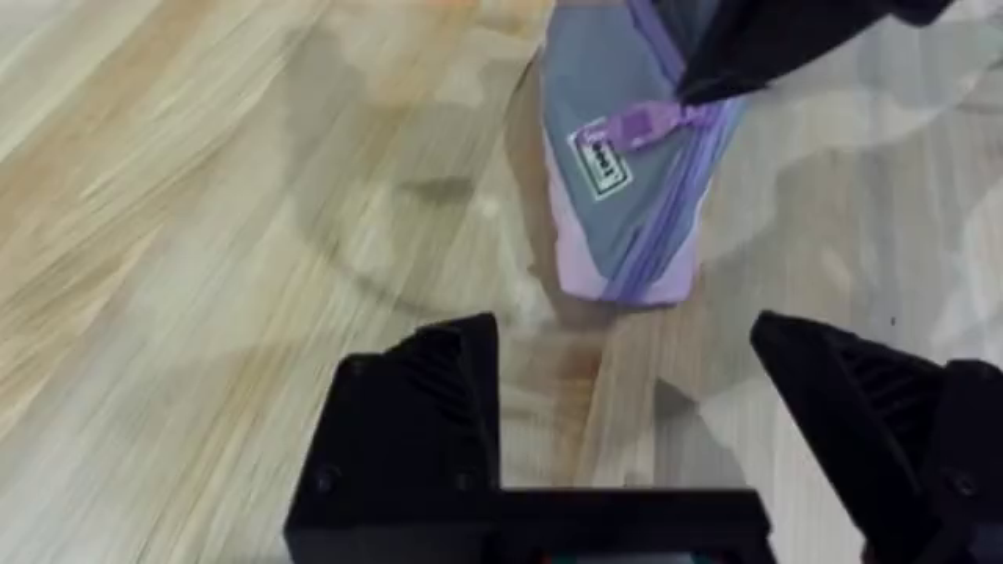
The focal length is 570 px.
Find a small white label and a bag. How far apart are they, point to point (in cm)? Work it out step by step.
Small white label: at (604, 166), depth ≈ 27.5 cm
Bag: at (635, 146), depth ≈ 26.3 cm
Difference across the image ≈ 1.4 cm
Depth difference = 27.5 - 26.3 = 1.2 cm
Distance = sqrt(difference across the image^2 + depth difference^2) = sqrt(1.4^2 + 1.2^2) = 1.8 cm
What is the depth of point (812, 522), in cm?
26.1
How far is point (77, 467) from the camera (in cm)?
22.9
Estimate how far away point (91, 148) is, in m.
0.30
